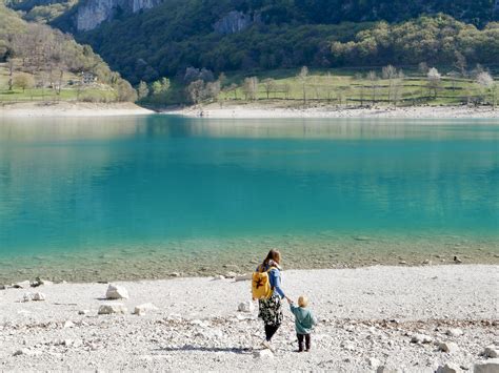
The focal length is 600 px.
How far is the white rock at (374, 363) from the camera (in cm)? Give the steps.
Opposite edges: (367, 359), (379, 365)
Physical span ≈ 26.9 cm
Apparent span = √((379 − 367)² + (365 − 359)²) = 13 px
Distance from the camera = focal length × physical span ÷ apparent span = 600 × 26.9 ÷ 13 = 1241.5 cm
